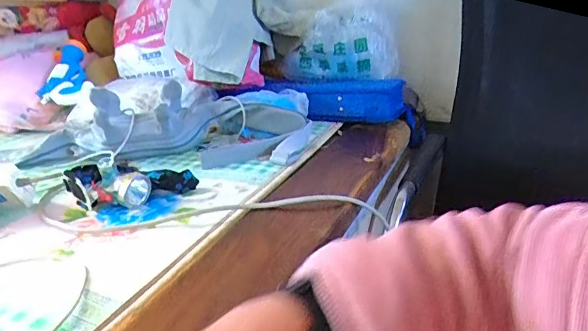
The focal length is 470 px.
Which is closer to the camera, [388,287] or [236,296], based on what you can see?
[388,287]

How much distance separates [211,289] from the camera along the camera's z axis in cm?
45.9

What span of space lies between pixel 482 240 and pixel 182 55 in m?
0.829

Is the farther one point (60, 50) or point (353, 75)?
point (60, 50)

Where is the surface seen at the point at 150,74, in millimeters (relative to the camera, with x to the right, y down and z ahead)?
(-328, -208, 1076)

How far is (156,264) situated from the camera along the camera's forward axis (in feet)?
1.728

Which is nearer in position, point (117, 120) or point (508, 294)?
point (508, 294)

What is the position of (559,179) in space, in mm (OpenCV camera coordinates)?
(641, 33, 1137)

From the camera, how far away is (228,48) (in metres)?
1.022

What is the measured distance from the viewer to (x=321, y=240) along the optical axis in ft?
1.815

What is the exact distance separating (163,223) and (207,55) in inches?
20.94

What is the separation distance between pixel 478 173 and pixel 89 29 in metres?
1.074

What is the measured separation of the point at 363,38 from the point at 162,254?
66.7cm

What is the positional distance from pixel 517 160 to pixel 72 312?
93.8 centimetres

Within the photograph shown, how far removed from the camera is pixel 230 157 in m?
0.786

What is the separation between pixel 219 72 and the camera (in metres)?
1.009

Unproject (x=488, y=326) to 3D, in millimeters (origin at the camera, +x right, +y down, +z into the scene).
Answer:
(125, 103, 302)

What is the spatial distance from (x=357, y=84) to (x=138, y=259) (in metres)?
0.654

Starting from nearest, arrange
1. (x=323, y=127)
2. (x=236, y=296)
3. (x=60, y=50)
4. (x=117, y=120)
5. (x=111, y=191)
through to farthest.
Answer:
(x=236, y=296), (x=111, y=191), (x=117, y=120), (x=323, y=127), (x=60, y=50)

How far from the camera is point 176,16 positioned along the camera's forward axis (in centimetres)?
102.0

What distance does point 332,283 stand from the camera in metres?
0.304

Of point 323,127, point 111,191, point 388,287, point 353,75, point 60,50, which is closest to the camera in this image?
point 388,287

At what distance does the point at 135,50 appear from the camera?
42.68 inches
